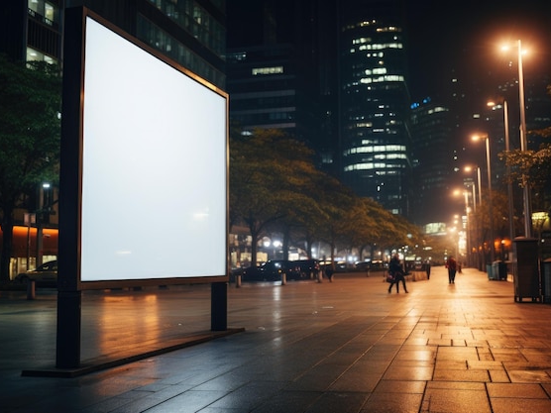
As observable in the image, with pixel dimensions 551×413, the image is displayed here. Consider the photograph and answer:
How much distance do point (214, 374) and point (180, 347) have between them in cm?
302

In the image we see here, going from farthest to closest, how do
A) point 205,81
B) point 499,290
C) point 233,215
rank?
point 233,215
point 499,290
point 205,81

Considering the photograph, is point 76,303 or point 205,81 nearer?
point 76,303

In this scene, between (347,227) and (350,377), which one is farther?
(347,227)

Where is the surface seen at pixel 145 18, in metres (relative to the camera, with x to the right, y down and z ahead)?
(-12.62, -18.23, 62.97)

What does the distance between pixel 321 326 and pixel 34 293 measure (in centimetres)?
1797

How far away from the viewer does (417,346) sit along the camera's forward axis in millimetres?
11273

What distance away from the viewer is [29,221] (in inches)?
1359

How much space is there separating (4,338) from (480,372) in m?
9.45

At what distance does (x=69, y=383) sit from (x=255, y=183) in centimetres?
4107

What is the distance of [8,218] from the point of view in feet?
120

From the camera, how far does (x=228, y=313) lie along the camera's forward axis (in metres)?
19.7

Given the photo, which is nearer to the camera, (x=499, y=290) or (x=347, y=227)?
(x=499, y=290)

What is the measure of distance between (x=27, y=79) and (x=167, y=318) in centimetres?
2178

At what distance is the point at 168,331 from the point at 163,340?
1.88m

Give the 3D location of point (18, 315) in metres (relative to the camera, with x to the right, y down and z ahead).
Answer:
(-7.76, 3.29, 19.57)

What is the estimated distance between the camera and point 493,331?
13.7m

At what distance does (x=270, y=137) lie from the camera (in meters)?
53.5

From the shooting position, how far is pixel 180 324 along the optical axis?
52.3 ft

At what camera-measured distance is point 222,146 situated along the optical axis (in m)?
13.8

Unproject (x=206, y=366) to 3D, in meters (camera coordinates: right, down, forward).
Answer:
(-0.98, 2.29, 9.28)

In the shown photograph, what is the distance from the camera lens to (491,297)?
26.4 m

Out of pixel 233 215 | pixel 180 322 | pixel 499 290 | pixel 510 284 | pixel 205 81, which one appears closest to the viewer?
pixel 205 81
